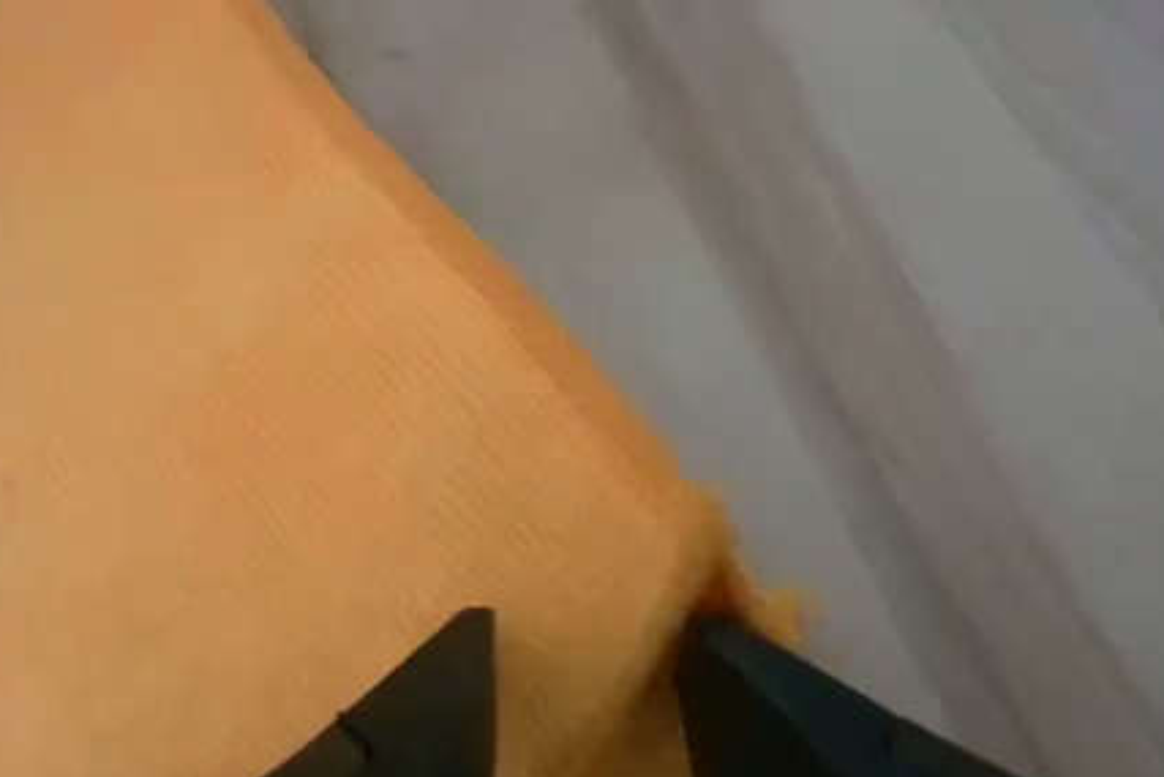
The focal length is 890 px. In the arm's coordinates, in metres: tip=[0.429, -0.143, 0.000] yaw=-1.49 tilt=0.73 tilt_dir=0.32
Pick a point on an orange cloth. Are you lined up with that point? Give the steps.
Orange cloth: pixel (118, 413)
Where the gripper would land, going straight down: (593, 652)
Offset right in the image ≈ -0.075 m
Offset up in the image ≈ 0.042 m
Image right, in the arm's axes = (cos(yaw), sin(yaw)) = (cos(-1.49), sin(-1.49)) = (0.081, -0.997)
Image up, in the arm's axes = (-sin(yaw), cos(yaw)) = (0.997, 0.081)
Move = offset right × image right + offset up × image up = -0.075 × (0.081, -0.997) + 0.042 × (0.997, 0.081) = (0.036, 0.078) m
Goal = tip + move = (0.429, -0.143) + (0.036, 0.078) = (0.465, -0.065) m
Distance to move = √(0.036² + 0.078²) = 0.086 m
Lined up (within 0.02 m)? 0.086 ≥ 0.02, so no
